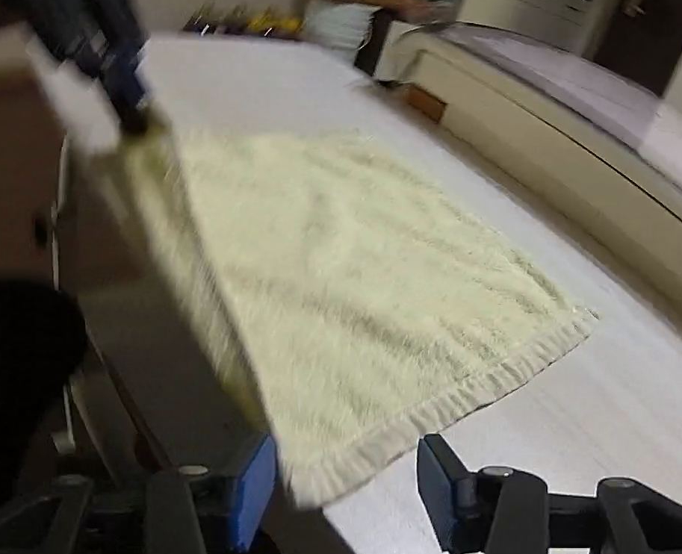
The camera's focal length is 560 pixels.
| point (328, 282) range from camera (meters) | 0.32 |
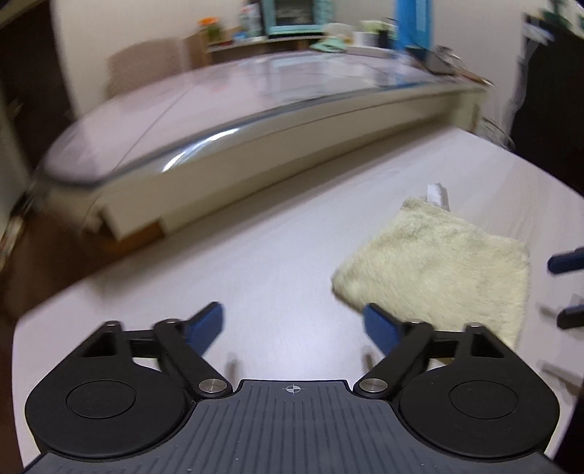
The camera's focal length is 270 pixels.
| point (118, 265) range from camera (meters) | 0.24 |
